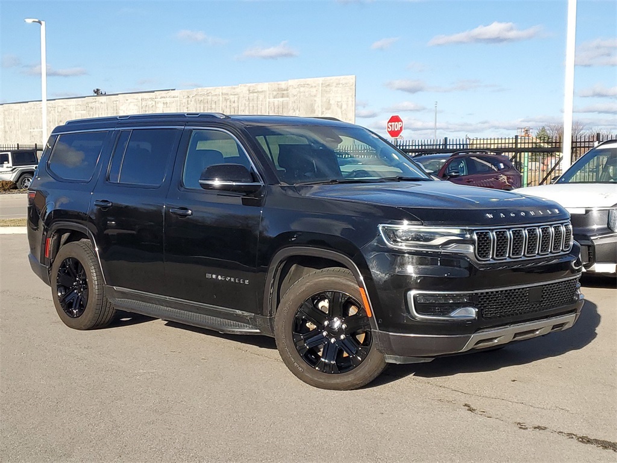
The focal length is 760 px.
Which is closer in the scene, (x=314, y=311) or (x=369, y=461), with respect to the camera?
(x=369, y=461)

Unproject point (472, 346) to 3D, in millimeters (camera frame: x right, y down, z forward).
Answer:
(1062, 749, 4906)

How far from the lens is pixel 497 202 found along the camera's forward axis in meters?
5.20

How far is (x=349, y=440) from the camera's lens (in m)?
4.32

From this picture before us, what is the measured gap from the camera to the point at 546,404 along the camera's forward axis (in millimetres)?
4977

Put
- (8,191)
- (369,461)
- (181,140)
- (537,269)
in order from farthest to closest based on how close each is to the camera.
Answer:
1. (8,191)
2. (181,140)
3. (537,269)
4. (369,461)

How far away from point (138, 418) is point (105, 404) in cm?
41

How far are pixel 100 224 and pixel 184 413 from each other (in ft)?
8.73

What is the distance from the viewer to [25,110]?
6134cm

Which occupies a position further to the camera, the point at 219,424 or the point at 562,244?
the point at 562,244

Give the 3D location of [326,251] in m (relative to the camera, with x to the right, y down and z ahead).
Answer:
(0.13, 0.14, 5.16)

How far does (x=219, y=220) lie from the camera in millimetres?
5859

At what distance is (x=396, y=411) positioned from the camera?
15.9ft

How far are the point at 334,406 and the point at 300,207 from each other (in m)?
1.42

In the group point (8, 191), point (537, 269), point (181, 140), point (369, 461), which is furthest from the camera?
point (8, 191)

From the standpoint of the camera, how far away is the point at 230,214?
228 inches

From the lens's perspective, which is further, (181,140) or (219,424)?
(181,140)

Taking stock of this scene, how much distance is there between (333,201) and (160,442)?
78.1 inches

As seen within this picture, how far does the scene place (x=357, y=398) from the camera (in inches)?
201

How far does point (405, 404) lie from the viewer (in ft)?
16.4

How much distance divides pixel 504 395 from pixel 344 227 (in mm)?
1591

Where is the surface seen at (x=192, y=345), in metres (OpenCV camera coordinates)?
(-1.03, 1.01, 6.69)

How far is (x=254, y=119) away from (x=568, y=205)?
173 inches
